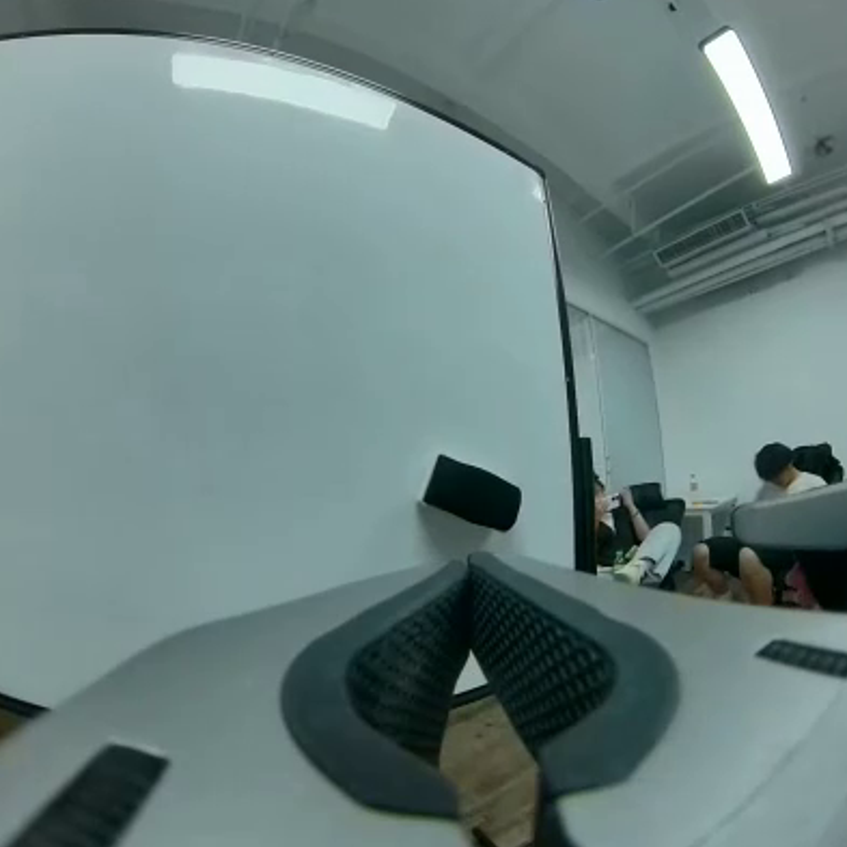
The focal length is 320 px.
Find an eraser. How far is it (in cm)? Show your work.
Pixel: (470, 492)
Edges: (465, 521), (483, 468)
Apparent size = √((483 − 465)² + (521 − 468)²) = 56 px
Real size ≈ 5.7 cm
Distance = focal length × real size ÷ apparent size = 320 × 5.7 ÷ 56 = 32.6 cm
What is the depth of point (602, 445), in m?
2.378
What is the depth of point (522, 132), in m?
2.032
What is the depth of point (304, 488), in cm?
26.4
